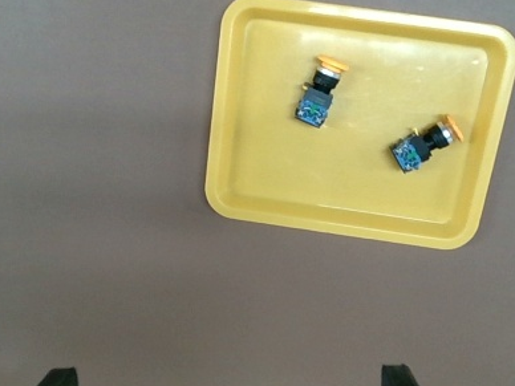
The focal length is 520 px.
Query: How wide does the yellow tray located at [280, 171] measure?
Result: about 33.9cm
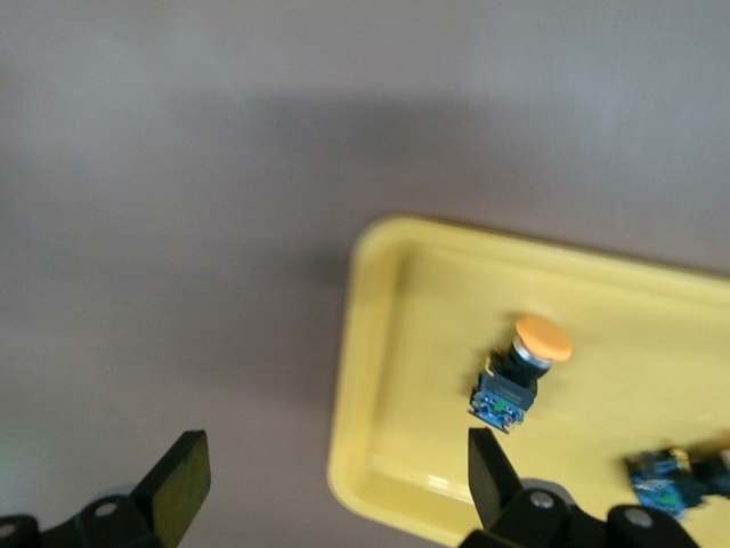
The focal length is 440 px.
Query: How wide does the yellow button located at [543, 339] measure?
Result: about 3.7cm
